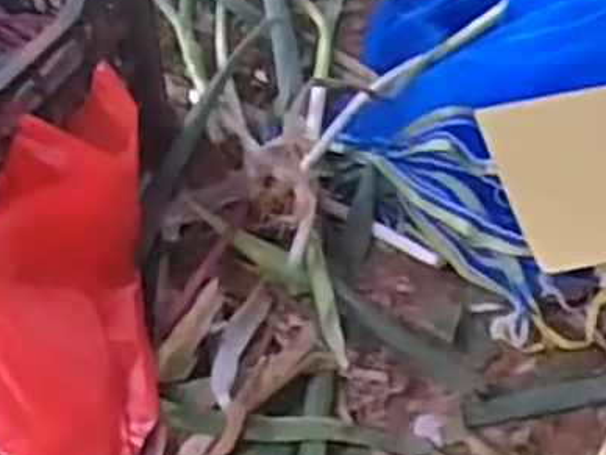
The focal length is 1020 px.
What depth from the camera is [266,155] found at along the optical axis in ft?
3.397

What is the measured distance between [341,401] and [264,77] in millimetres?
415

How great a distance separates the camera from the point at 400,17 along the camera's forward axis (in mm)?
1153

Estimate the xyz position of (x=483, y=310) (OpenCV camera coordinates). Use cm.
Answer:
(16.0, 7.4, 91.9)

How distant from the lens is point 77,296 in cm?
82.7

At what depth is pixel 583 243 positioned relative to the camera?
874 millimetres

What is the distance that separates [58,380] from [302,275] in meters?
0.242

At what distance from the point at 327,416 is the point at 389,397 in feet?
0.190

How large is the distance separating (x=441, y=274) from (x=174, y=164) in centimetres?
28.0

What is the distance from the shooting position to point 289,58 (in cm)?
111.8

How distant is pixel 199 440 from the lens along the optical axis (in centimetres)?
82.8

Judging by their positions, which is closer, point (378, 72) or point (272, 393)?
point (272, 393)

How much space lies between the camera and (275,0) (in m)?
1.209

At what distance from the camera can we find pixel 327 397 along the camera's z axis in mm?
857

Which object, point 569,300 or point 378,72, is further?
point 378,72

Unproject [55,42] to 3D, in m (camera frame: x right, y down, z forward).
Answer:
(-0.203, -0.151, 0.836)

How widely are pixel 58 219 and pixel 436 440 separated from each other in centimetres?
35.9

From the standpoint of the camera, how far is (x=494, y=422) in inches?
34.00

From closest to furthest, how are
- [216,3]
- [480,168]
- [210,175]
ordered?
[480,168] → [210,175] → [216,3]

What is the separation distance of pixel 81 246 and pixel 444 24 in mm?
523

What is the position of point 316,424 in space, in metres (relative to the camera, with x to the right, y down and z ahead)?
(0.011, 0.162, 0.838)

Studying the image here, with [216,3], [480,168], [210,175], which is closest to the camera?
[480,168]
